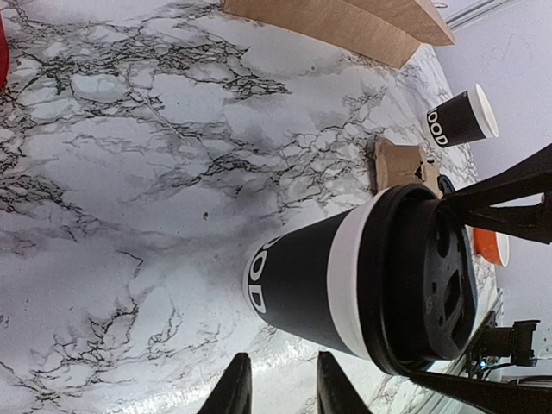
distance camera the spot at pixel <499, 70>
Answer in centimetres. Use a full sentence.
The range from the camera to the spot at pixel <499, 70> is 53.9 cm.
distance camera the spot at pixel <460, 86>
Answer in centimetres. Use a full sentence.
The range from the camera to the spot at pixel <460, 86> is 63.7 cm.
distance camera the spot at pixel <390, 366>
Answer in centimetres. Use a full sentence.
The range from the camera to the spot at pixel <390, 366> is 9.5 cm.
distance camera the spot at pixel <105, 340>
Answer in centimetres. Use a full sentence.
The range from the camera to the spot at pixel <105, 340> is 13.4 cm.
distance camera the spot at pixel <84, 54>
Answer in centimetres. Use a full sentence.
The range from the camera to the spot at pixel <84, 54> is 14.9 cm.
distance camera the spot at pixel <498, 321>
Answer in centimetres. Use a full sentence.
The range from the camera to the spot at pixel <498, 321> is 55.7 cm.
Straight-line distance, the spot at pixel <105, 340> to the spot at pixel <390, 366>? Answer in centimetres. Use a full sentence.
From the spot at pixel <105, 340> to the spot at pixel <390, 366> it is 14.7 cm.
Compute the depth of the spot at pixel <492, 44> in camera coordinates. Answer in centimetres. Use a full sentence.
The scene depth at the spot at pixel <492, 44> is 53.4 cm.
